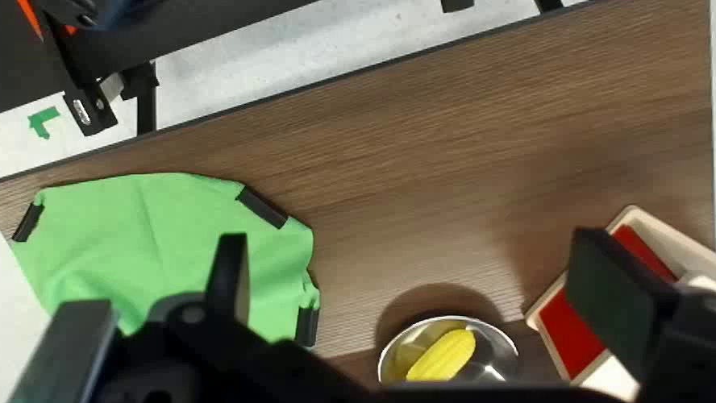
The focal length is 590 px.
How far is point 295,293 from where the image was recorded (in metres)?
0.562

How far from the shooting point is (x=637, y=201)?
0.530 metres

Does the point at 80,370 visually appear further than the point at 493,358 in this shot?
No

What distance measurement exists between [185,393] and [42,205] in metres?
0.493

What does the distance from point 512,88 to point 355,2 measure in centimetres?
71.9

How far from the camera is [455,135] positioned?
503 mm

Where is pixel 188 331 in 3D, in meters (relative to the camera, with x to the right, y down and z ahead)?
(-0.031, 0.024, 0.107)

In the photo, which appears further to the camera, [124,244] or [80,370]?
[124,244]

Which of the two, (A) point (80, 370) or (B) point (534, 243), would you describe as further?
(B) point (534, 243)

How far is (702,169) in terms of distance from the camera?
52.0 centimetres

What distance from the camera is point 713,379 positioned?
9.3cm

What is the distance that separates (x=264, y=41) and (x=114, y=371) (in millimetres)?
1123

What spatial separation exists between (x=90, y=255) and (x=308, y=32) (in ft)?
2.402

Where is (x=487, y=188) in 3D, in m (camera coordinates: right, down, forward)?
(0.112, -0.012, 0.526)

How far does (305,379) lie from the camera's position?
0.089 metres

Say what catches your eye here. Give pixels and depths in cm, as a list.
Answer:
- yellow corn cob [444,355]: 58.4 cm

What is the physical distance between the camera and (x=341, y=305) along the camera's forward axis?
585mm

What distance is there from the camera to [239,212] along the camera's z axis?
533 mm
